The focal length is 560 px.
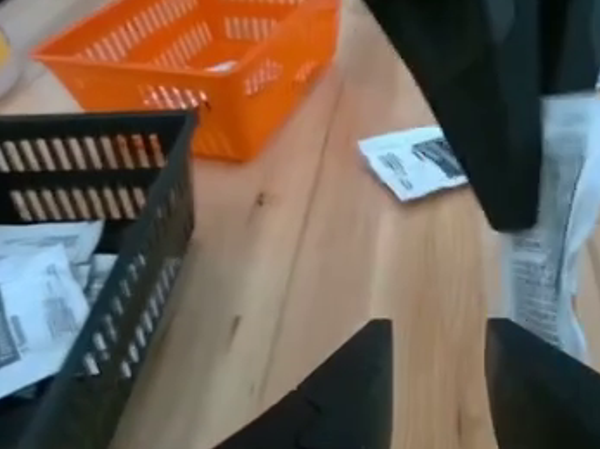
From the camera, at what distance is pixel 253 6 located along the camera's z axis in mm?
393

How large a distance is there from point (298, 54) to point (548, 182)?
241mm

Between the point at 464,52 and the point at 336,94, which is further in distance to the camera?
the point at 336,94

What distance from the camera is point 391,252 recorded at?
23.3 centimetres

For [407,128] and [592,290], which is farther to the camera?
[407,128]

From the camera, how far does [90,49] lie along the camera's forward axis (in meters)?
0.322

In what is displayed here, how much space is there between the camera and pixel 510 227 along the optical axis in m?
0.111

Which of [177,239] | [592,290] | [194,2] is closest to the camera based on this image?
[592,290]

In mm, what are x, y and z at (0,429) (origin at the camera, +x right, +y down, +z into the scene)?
(-98, 68, 200)

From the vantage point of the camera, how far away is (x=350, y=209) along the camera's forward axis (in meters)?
0.260

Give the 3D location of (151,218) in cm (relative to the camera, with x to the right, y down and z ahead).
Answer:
(-4.8, -0.2, 19.6)

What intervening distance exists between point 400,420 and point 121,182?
0.507 feet

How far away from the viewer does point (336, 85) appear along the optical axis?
0.352 m

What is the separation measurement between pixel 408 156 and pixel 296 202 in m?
0.062

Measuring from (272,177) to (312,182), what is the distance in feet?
0.071

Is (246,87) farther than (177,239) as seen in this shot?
Yes

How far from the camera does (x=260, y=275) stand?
0.237 meters

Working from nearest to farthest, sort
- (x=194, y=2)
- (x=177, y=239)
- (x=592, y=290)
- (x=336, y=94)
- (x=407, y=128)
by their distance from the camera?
(x=592, y=290) → (x=177, y=239) → (x=407, y=128) → (x=336, y=94) → (x=194, y=2)

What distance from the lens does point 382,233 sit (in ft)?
0.799

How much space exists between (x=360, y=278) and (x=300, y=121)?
13.0 cm

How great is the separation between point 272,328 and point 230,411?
36 mm

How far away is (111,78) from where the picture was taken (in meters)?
0.284

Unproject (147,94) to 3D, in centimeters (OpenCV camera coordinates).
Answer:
(-7.0, -6.1, 28.2)
